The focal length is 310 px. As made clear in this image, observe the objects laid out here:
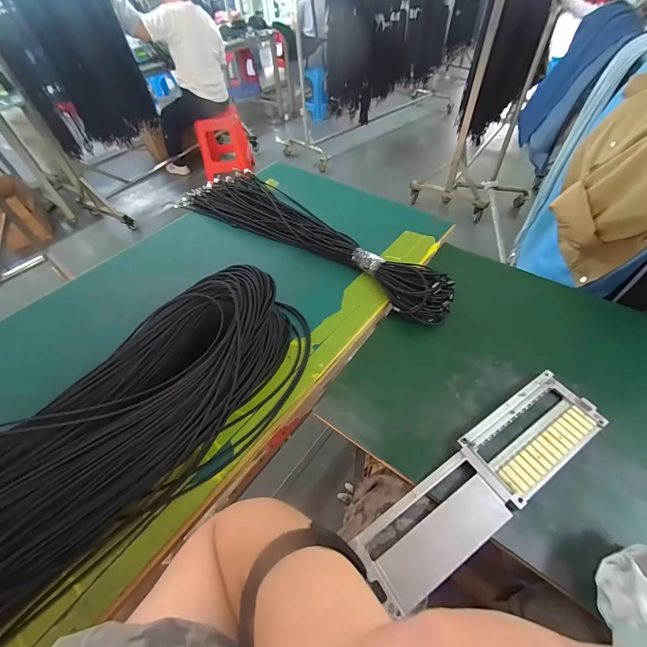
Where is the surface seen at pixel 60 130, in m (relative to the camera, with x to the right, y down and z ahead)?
(-1.645, -1.211, 1.935)

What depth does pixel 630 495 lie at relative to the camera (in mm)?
404

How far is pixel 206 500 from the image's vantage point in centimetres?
41.1

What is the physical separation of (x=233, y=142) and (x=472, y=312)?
7.713 ft

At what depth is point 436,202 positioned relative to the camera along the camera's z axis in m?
2.14

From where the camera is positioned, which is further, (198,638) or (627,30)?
(627,30)

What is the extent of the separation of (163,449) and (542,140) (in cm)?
147.3

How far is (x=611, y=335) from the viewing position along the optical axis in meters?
0.59

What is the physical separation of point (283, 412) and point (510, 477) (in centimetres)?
32.3

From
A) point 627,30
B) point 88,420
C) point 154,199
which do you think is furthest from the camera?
point 154,199

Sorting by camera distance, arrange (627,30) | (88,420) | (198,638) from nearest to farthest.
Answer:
(198,638)
(88,420)
(627,30)

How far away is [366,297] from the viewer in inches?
23.79

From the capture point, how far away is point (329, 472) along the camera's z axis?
1.13 metres

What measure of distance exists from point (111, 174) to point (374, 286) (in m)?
2.56

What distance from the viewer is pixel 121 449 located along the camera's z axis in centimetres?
40.7

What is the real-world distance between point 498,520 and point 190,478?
0.40 m

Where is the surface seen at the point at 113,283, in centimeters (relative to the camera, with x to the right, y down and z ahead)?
(-45.5, -8.7, 67.1)

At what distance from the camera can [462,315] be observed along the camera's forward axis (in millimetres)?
880

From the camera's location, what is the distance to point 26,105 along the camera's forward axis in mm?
1818

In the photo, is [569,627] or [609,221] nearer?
[569,627]

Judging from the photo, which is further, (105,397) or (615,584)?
(105,397)

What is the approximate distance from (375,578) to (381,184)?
275.1cm

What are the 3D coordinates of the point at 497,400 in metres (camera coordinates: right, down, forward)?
(0.267, 0.118, 0.474)
